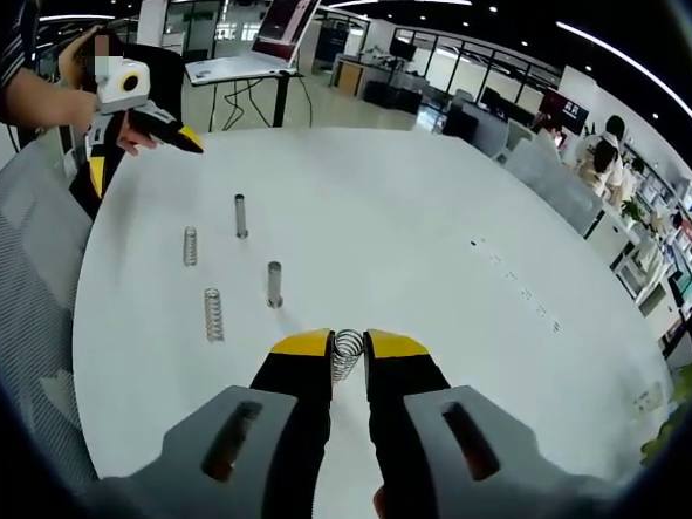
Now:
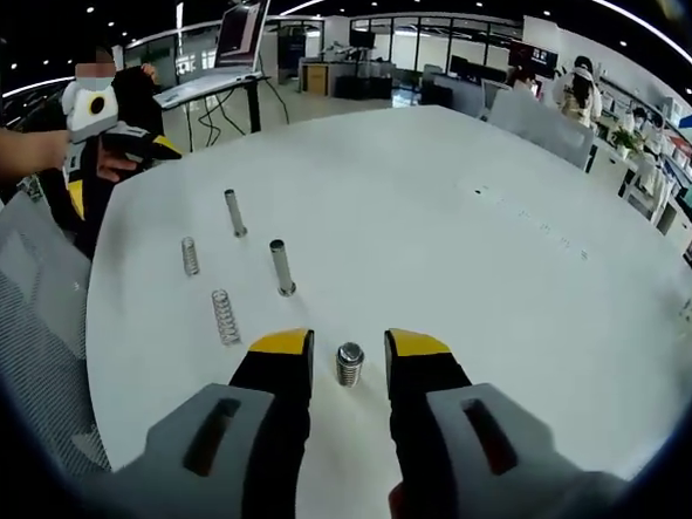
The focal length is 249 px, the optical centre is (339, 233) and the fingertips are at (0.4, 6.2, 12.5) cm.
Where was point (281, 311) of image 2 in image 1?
[267, 319]
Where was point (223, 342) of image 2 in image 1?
[208, 337]
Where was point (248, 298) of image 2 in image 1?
[238, 300]
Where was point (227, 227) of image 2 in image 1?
[231, 226]
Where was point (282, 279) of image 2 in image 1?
[272, 291]
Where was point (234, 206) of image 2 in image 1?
[241, 211]
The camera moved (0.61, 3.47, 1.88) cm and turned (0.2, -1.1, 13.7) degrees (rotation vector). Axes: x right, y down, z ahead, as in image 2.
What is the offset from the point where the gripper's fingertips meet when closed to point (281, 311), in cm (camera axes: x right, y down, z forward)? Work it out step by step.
In image 1: (267, 319)
Lens distortion: too large to triangulate
Estimated depth ≈ 21.6 cm
Right of the camera ≈ -5.4 cm
Down from the camera ≈ 7.1 cm
Offset = (right, down, depth) - fingertips = (-5.4, 7.1, 21.6) - (0.4, 6.2, 12.5) = (-5.8, 0.9, 9.1) cm
Would closing now pinch that exact spot? no
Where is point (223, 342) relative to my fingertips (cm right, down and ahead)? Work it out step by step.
In image 1: (208, 337)
Lens distortion: too large to triangulate
Estimated depth ≈ 18.4 cm
Right of the camera ≈ -10.1 cm
Down from the camera ≈ 9.5 cm
Offset = (right, down, depth) - fingertips = (-10.1, 9.5, 18.4) - (0.4, 6.2, 12.5) = (-10.5, 3.3, 5.9) cm
Would closing now pinch that exact spot? no
